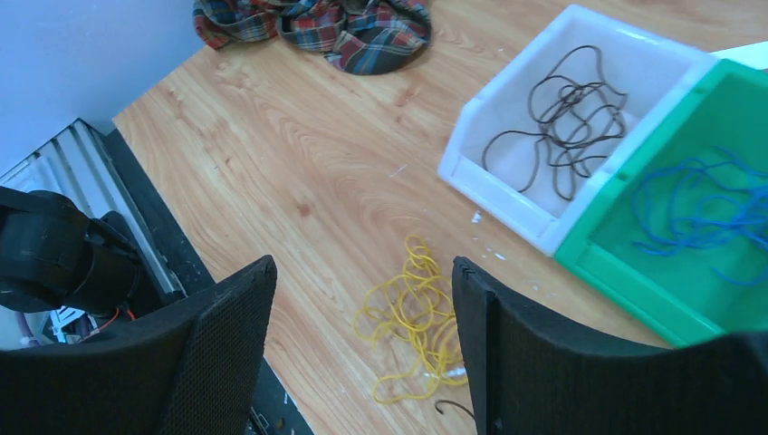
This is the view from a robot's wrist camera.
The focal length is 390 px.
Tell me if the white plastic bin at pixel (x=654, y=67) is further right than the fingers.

Yes.

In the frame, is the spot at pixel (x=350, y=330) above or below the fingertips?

Below.

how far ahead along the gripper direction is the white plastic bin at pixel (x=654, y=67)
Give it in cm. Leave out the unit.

20.9

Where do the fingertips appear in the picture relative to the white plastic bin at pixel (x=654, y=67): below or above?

Below.

